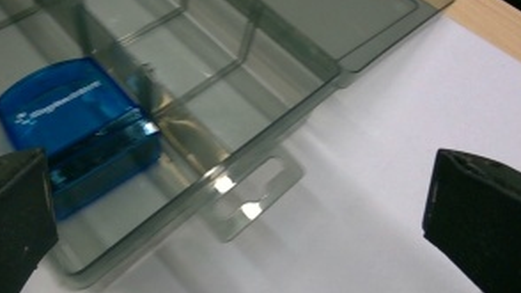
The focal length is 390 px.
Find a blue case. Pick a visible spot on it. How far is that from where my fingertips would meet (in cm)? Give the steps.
Where the fingertips would meet: pixel (235, 158), depth ≈ 11.2 cm
Blue case: pixel (68, 114), depth ≈ 15.6 cm
Forward = object depth − fingertip depth = 15.6 − 11.2 = 4.4 cm
Right of the fingertips ≈ -6.4 cm
Down from the fingertips ≈ -1.5 cm
Straight-line distance = √(forward² + right² + down²) = √(4.4² + (-6.4)² + (-1.5)²) = 7.9 cm
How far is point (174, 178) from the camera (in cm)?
16.9
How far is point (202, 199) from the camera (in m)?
0.128
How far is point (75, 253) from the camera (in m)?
0.149
